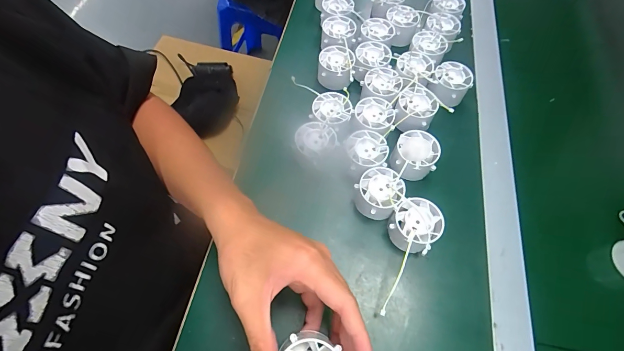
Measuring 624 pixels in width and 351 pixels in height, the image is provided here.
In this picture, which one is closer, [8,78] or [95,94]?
[8,78]

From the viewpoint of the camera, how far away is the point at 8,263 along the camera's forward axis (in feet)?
0.596

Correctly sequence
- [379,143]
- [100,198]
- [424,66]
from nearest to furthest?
1. [100,198]
2. [379,143]
3. [424,66]

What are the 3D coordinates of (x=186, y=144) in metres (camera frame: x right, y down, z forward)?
(-0.133, -0.033, 0.335)

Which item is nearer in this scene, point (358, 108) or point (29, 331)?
point (29, 331)

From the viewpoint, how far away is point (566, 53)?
1138mm

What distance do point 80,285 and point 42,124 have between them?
115mm

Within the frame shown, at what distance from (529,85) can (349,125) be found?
1130mm

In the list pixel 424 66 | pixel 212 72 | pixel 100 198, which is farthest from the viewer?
pixel 212 72

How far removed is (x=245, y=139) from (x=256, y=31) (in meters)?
0.727

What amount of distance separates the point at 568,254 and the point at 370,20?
0.864 metres

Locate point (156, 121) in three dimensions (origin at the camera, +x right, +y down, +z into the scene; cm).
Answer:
(-17.0, -5.9, 34.6)

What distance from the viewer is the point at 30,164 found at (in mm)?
196

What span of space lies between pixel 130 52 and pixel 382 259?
36.5 cm

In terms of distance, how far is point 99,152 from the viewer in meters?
0.249

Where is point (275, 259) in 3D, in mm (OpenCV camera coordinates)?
(-28, 62, 235)

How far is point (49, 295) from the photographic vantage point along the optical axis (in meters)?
0.203

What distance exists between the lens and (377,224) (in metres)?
0.355

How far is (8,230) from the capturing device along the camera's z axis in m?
0.182

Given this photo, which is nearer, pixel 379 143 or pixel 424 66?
pixel 379 143

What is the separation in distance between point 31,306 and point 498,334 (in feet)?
1.233

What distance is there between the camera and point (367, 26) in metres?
0.452

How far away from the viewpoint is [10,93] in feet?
0.628
